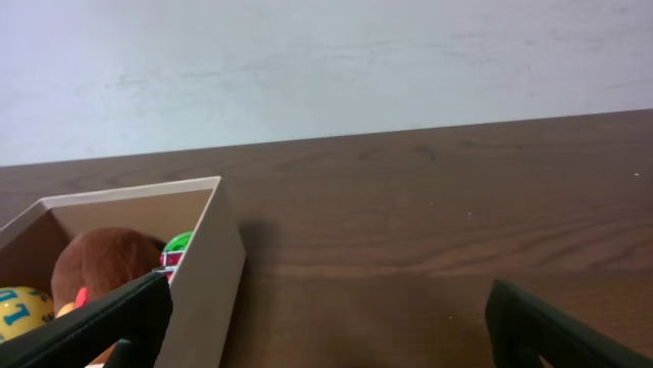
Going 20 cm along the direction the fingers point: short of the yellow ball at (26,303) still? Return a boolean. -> false
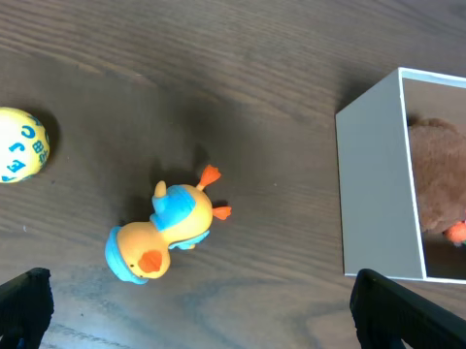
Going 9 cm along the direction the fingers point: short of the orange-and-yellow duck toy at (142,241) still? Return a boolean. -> true
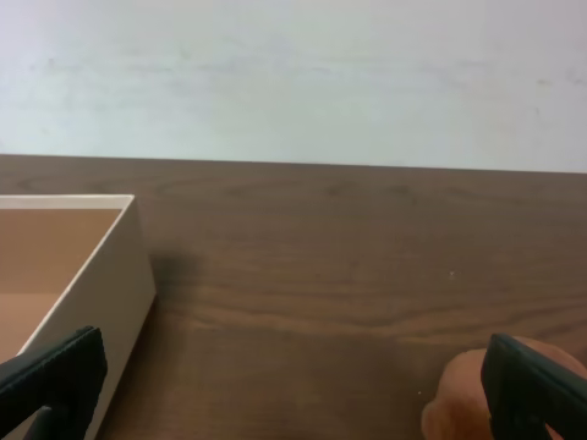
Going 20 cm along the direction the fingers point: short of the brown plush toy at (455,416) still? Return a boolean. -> false
